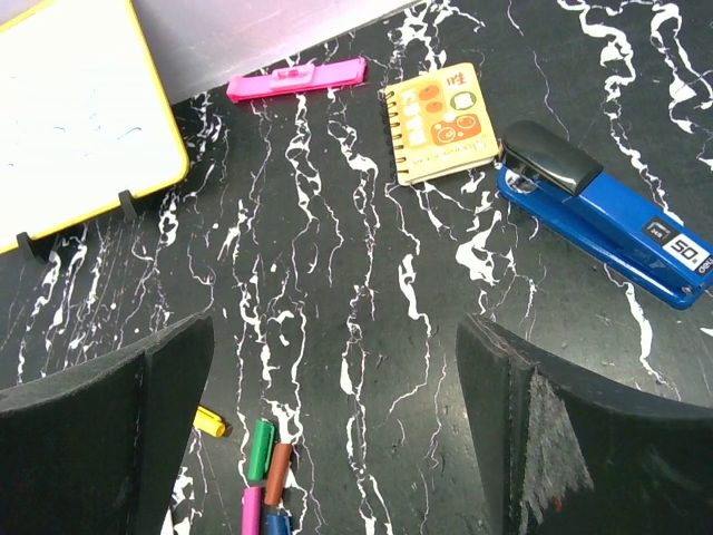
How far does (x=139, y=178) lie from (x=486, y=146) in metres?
0.340

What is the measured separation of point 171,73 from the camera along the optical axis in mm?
509

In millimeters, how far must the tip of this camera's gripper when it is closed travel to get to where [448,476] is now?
183

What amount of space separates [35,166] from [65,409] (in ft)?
1.721

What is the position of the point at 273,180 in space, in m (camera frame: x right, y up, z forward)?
(-0.081, 0.089, 0.426)

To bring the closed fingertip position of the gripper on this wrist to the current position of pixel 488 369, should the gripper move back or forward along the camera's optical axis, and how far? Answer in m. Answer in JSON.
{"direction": "back", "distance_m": 0.033}

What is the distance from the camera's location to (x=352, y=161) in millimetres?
398

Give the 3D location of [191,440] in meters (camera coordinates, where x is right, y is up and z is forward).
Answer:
(-0.135, -0.137, 0.354)

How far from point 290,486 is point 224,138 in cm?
35.4

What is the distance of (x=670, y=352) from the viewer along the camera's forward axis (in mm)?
257

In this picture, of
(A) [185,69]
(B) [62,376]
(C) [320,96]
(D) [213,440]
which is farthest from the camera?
(A) [185,69]

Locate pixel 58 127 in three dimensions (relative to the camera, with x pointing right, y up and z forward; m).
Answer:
(-0.317, 0.153, 0.460)

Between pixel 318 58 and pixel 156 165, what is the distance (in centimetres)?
20.3

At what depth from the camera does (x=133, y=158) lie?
44.5cm

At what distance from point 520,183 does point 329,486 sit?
255 millimetres

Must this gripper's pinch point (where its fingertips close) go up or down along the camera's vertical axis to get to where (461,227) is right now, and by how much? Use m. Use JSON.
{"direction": "up", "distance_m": 0.050}

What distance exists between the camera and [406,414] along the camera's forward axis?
300 millimetres

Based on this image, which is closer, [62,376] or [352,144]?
[62,376]

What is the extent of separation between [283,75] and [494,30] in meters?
0.211

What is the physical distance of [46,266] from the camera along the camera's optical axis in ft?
1.672

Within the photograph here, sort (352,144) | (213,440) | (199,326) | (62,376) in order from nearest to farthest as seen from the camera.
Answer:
(62,376) < (199,326) < (213,440) < (352,144)

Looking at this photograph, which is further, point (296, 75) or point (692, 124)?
point (296, 75)

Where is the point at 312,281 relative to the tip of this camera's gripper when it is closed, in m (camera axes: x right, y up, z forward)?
(-0.029, 0.009, 0.218)

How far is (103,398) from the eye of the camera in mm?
81

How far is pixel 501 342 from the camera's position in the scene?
0.364 ft

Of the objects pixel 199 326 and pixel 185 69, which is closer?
pixel 199 326

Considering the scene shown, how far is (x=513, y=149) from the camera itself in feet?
0.923
